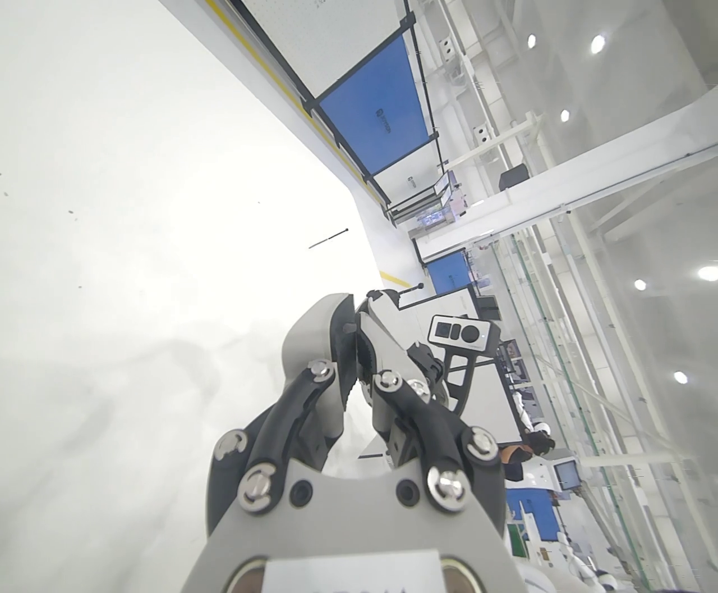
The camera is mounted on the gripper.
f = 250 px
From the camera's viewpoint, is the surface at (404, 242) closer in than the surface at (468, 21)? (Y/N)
Y
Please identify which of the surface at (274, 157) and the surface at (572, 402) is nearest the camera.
The surface at (274, 157)
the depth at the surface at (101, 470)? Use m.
0.13 metres
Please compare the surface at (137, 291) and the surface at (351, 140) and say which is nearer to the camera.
The surface at (137, 291)
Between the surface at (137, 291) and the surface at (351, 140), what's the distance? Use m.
2.44 metres
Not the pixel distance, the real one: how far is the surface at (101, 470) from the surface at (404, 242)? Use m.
3.44 metres
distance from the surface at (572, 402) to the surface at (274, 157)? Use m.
5.08 metres
